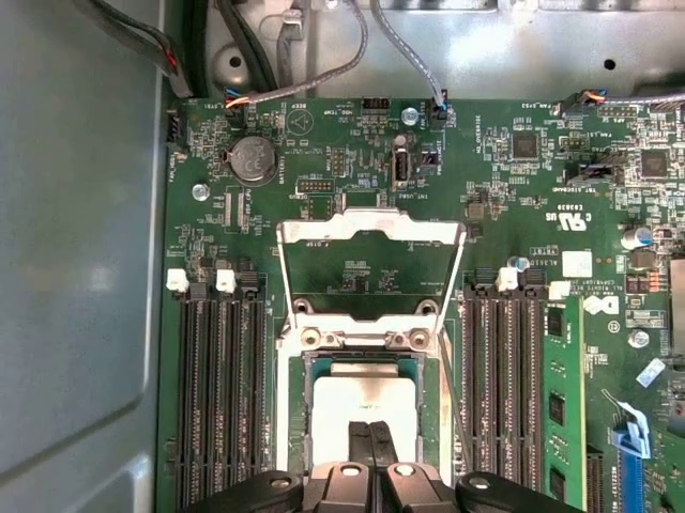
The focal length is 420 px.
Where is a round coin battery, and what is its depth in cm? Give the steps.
Position in the image: (256, 161)
Opposite edges: (236, 142), (272, 177)
Span in the image = √((272 - 236)² + (177 - 142)²) = 50 px
Actual span ≈ 2.2 cm
Depth = focal length · actual span / span in the image = 420 · 2.2 / 50 = 18.5 cm
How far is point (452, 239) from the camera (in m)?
0.14
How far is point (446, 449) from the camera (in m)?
0.18
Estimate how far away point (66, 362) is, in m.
0.13
